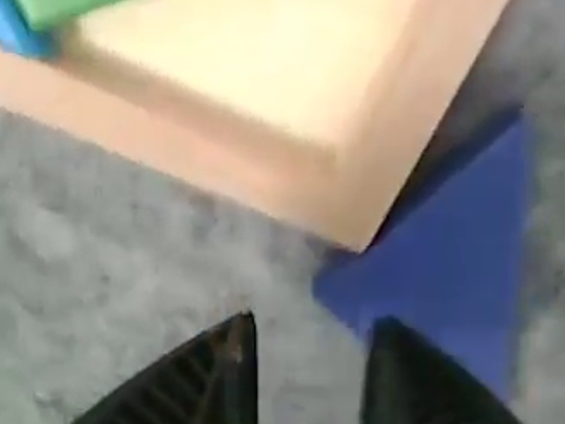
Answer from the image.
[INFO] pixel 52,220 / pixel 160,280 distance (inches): 0.9
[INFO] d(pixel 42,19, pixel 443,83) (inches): 2.3
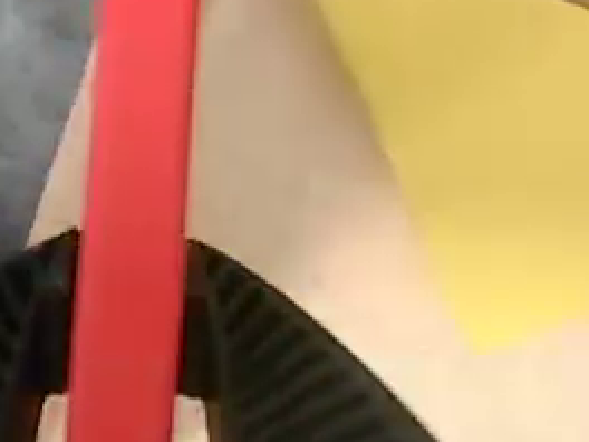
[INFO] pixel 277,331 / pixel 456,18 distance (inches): 1.8
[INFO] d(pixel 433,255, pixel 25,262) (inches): 2.2
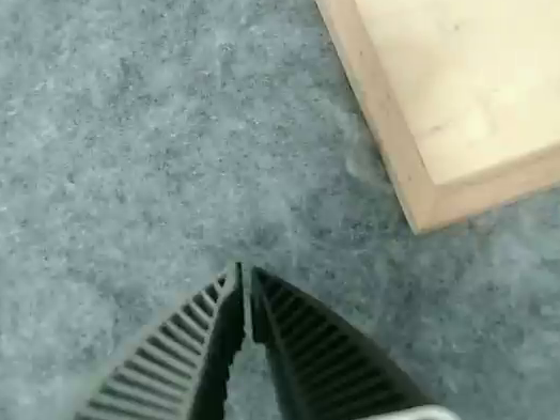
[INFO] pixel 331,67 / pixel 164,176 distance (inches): 2.7
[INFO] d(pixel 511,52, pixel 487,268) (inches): 2.7
